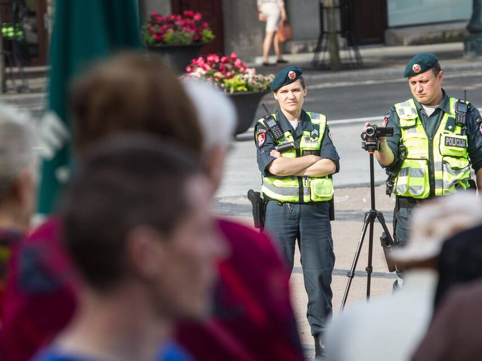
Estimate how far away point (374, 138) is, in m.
12.584
